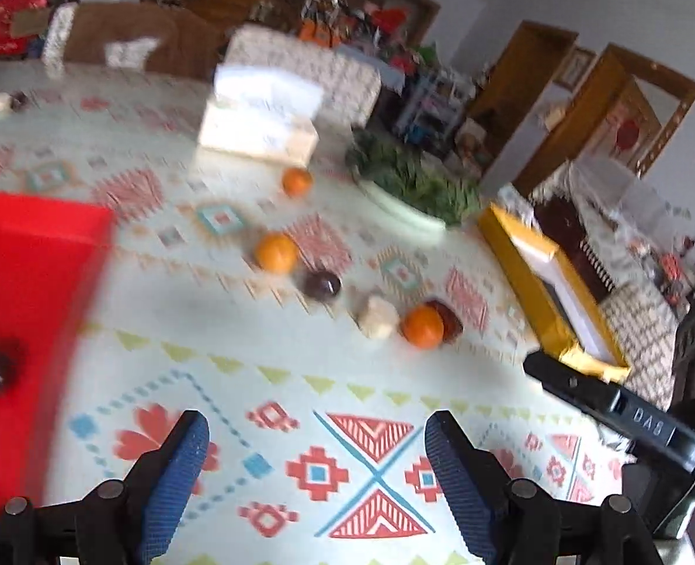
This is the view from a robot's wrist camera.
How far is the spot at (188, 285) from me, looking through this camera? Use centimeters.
about 23.4 cm

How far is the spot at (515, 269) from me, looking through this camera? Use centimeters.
about 49.0 cm

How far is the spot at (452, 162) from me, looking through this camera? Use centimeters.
about 347.6 cm

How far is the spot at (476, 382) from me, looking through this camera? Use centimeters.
about 30.2 cm

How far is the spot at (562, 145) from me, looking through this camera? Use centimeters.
about 233.5 cm

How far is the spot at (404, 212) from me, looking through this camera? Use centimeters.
about 45.1 cm

